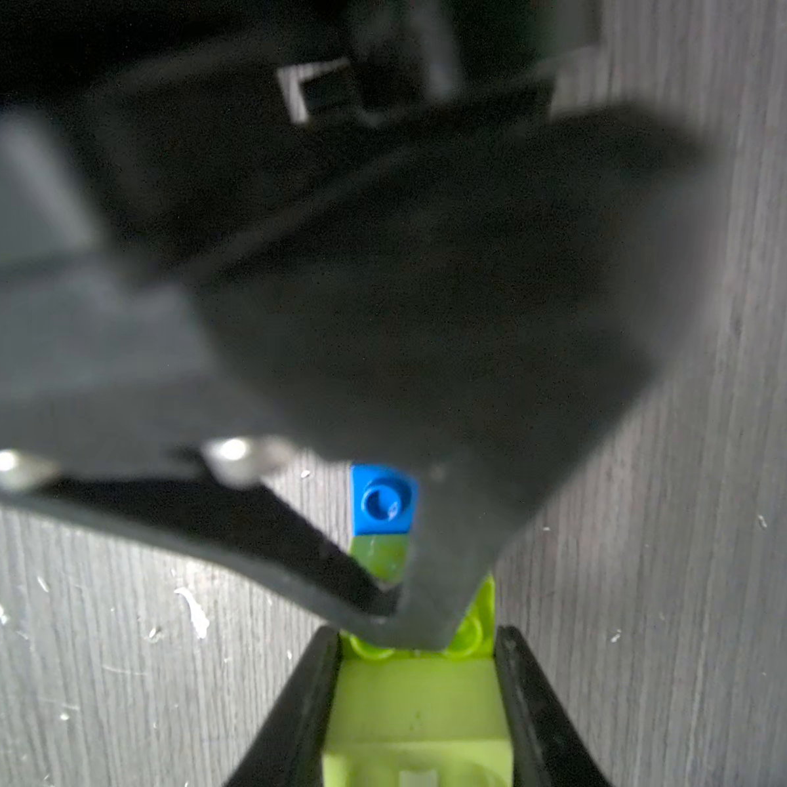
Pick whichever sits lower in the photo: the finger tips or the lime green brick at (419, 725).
In the photo, the lime green brick at (419, 725) appears lower than the finger tips.
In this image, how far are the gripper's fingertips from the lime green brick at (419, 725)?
Close to 0.8in.
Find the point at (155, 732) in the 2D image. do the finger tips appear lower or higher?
In the 2D image, the finger tips appear higher than the point at (155, 732).
